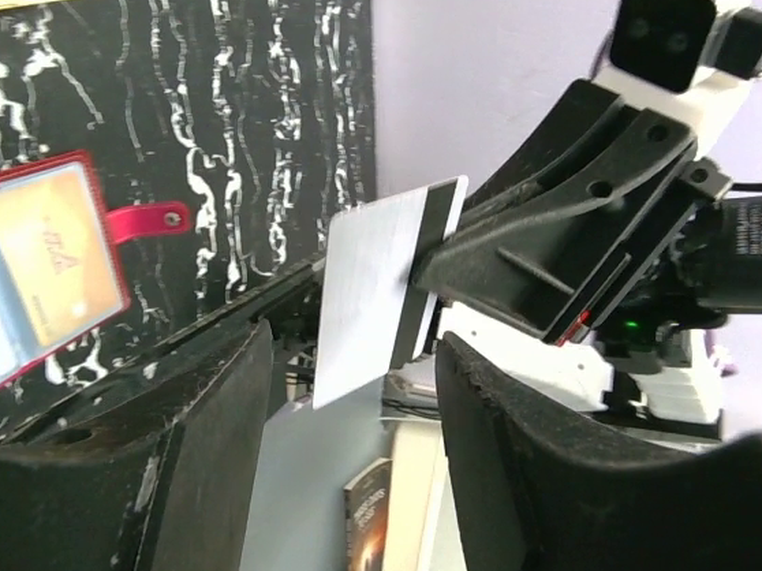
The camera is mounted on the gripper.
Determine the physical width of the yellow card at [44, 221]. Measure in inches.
Around 2.2 in, I'd say.
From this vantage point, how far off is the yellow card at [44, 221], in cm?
The camera is 28.3 cm from the yellow card at [44, 221].
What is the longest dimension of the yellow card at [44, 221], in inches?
About 3.6 in.
